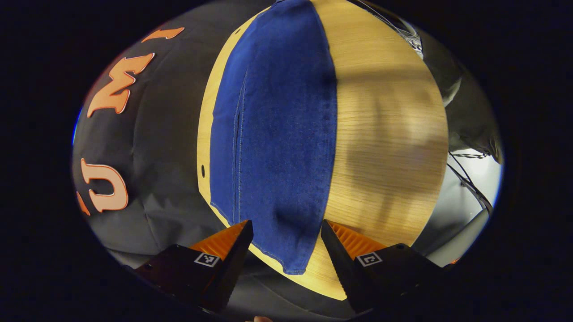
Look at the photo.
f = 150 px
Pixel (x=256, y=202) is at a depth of 20.9 cm.
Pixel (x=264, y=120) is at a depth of 18.4 cm.
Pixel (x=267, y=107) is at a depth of 17.8 cm.
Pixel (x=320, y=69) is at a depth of 11.9 cm.
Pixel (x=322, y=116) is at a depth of 12.6 cm.
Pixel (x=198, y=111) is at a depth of 49.0 cm.
